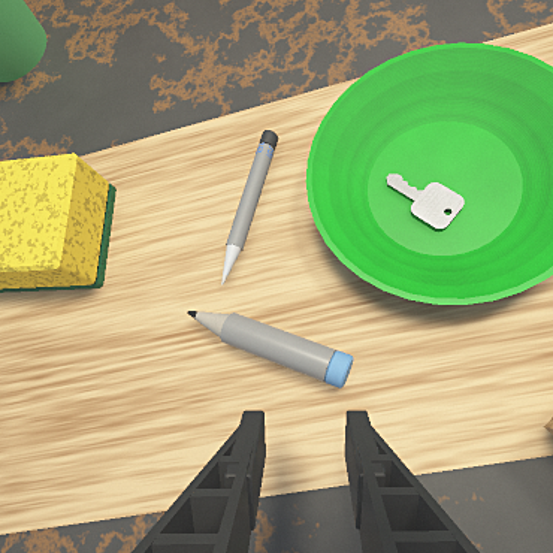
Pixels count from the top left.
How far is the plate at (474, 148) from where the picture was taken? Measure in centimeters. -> ~20.6 cm
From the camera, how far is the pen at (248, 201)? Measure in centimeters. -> ~22.5 cm
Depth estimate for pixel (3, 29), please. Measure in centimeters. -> ~30.2 cm
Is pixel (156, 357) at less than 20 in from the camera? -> yes
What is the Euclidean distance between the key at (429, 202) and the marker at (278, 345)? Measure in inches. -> ~4.4 in
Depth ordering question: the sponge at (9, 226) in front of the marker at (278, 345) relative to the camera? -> no
